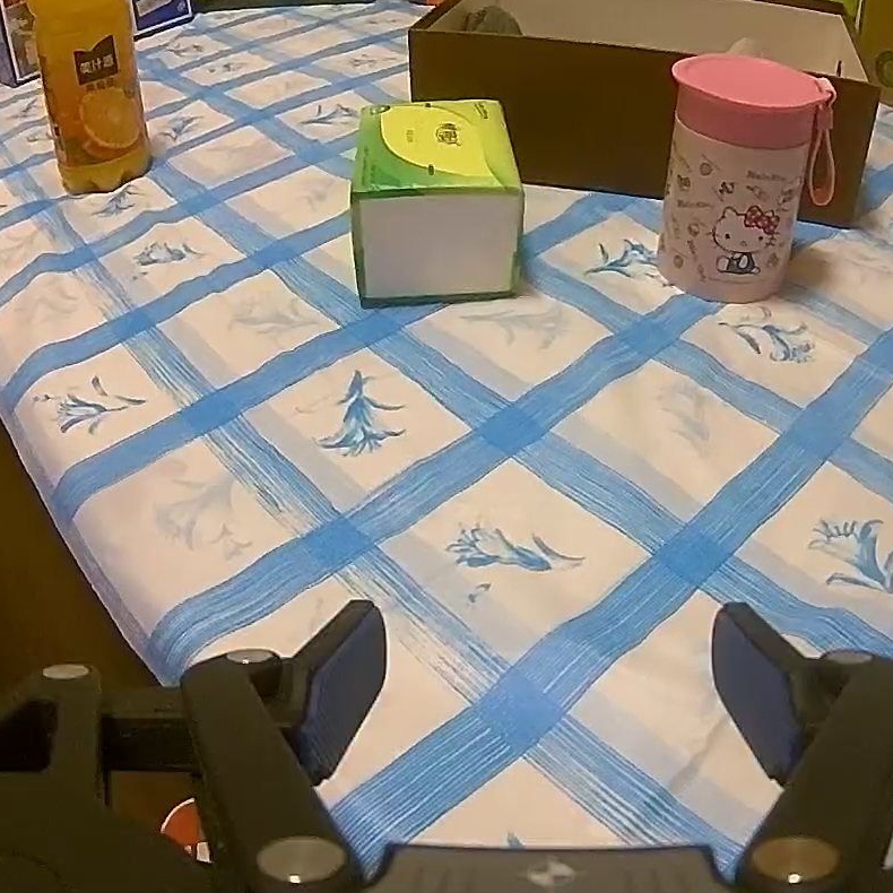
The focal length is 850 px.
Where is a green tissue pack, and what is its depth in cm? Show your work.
Location: (436, 184)
Endpoints: (350, 205), (522, 198)
Apparent span = sqrt((522 - 350)^2 + (205 - 198)^2) = 172 px
Actual span: about 9.8 cm
Depth = focal length * actual span / apparent span = 850 * 9.8 / 172 = 48.4 cm
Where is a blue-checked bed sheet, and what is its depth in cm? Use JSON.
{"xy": [549, 479], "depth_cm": 40.6}
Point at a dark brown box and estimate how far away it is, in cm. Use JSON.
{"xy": [587, 92], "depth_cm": 56.9}
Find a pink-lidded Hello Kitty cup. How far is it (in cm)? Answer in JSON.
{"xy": [751, 122], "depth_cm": 44.5}
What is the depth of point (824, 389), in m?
0.463
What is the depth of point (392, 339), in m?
0.482
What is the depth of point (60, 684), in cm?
8.0
